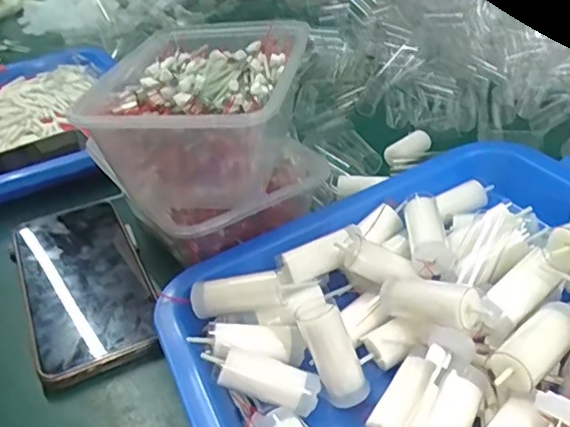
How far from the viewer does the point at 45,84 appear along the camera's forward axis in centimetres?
68.1

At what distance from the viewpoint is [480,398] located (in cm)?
25.0

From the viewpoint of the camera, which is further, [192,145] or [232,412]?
[192,145]

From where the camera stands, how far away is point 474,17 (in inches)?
24.53

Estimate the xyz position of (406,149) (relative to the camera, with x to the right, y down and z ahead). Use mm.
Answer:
(104, -55, 482)

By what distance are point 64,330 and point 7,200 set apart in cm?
19.5

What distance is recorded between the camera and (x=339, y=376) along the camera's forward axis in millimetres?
270

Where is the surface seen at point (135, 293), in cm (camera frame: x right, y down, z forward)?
(-9.5, 5.1, 35.8)

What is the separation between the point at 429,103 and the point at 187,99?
307mm

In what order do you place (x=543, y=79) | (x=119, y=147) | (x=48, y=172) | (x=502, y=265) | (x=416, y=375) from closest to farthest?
1. (x=416, y=375)
2. (x=502, y=265)
3. (x=119, y=147)
4. (x=48, y=172)
5. (x=543, y=79)

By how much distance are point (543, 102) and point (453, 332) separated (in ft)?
1.195

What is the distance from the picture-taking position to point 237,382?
0.277 meters

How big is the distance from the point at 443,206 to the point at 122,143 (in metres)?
0.198

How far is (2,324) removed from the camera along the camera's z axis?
37.5cm

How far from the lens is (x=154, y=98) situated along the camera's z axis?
341mm

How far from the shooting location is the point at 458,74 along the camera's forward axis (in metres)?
0.594

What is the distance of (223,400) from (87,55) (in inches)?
23.70

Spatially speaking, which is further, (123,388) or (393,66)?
(393,66)

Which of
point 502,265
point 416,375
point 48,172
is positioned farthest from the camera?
point 48,172

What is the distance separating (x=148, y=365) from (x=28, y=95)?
48.1 centimetres

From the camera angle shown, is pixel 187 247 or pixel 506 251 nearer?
pixel 506 251

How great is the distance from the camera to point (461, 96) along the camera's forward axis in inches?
22.29

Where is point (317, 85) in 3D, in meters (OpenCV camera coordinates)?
(0.037, -0.144, 0.636)
